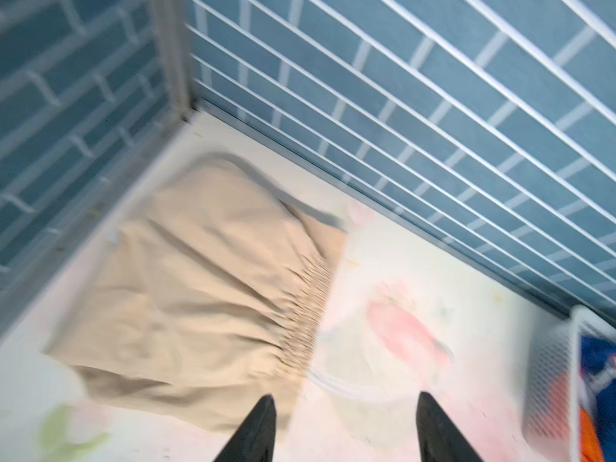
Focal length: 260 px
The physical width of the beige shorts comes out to 29 cm.
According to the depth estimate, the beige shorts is 36 cm from the camera.
